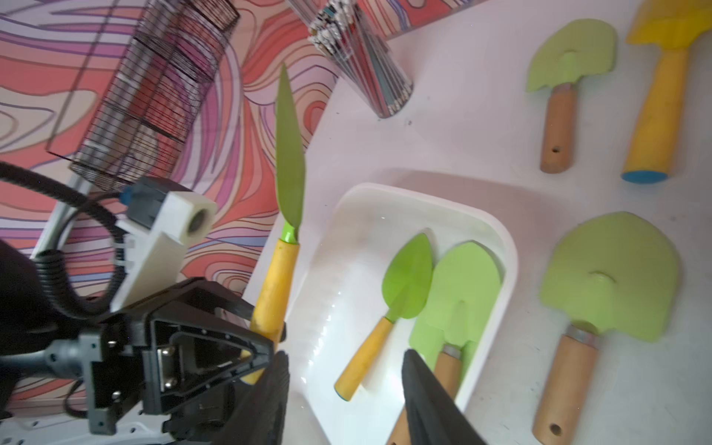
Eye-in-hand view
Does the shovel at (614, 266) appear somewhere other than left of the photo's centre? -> Yes
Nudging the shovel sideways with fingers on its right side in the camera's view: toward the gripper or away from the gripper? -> Toward the gripper
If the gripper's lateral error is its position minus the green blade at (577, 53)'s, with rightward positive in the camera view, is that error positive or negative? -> Negative
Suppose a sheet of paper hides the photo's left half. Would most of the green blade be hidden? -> No
